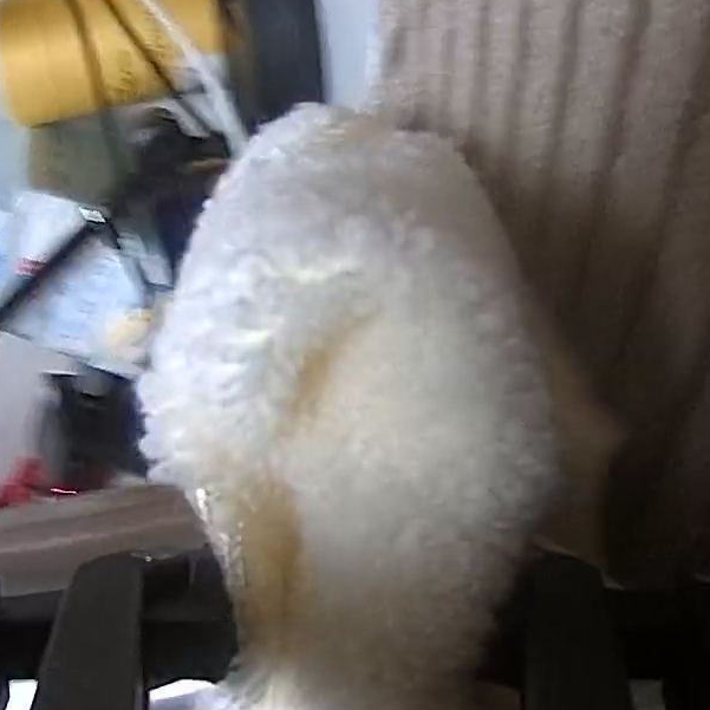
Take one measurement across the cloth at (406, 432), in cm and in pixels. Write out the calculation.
Real size ~ 4.7 cm
Opposite edges: (145, 432), (554, 432)
Apparent size = 554 - 145 = 409 px
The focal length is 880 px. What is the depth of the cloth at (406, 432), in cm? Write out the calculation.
Depth = focal length * real size / apparent size = 880 * 4.7 / 409 = 10.1 cm
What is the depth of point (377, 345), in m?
0.10
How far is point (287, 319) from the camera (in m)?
0.10
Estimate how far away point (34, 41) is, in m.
0.46
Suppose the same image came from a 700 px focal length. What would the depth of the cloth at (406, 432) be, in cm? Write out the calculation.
Depth = focal length * real size / apparent size = 700 * 4.7 / 409 = 8.0 cm
